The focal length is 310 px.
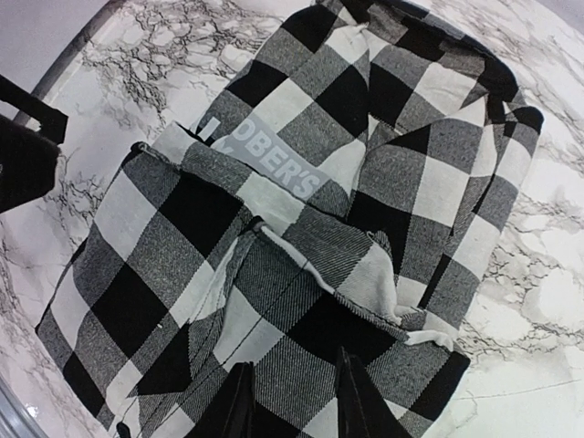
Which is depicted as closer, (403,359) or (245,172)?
(403,359)

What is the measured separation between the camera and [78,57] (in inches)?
10.63

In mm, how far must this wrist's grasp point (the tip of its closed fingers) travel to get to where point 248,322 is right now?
48

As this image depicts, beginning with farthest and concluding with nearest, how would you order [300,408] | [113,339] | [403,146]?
[403,146] > [113,339] > [300,408]

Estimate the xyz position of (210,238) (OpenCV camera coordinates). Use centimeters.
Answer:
(-4.1, 1.2, 17.0)

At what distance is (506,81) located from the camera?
192 mm

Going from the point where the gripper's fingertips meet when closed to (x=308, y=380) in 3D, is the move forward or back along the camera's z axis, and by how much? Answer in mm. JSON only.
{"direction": "forward", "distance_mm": 37}

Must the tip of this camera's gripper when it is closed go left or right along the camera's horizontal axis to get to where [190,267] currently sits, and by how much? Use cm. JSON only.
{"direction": "left", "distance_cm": 5.4}

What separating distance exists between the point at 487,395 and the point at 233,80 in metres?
0.305

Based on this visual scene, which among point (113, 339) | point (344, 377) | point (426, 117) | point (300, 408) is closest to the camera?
point (344, 377)

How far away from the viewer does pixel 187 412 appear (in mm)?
140

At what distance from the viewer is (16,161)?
63mm

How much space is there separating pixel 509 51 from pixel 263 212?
29.6 cm

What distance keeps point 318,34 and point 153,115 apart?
14.7cm

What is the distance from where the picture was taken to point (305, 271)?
136 millimetres

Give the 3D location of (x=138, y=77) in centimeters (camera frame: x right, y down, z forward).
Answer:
(-13.5, -12.9, 24.9)

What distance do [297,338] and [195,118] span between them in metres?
0.180

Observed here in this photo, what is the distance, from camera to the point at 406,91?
21.2 cm

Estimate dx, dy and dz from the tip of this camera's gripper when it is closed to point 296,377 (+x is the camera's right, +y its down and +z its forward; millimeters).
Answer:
(4, 22, 38)

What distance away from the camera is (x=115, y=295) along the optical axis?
0.168 m

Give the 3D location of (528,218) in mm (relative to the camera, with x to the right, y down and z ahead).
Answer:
(186, 1, 190)

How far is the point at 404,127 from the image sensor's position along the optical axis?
20.9 centimetres

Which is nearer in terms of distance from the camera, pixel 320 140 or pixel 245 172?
pixel 245 172

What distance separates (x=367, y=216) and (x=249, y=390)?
13.2cm

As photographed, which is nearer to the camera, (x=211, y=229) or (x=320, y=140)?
(x=211, y=229)

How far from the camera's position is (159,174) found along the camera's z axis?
176 millimetres

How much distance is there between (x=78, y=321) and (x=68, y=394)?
87 mm
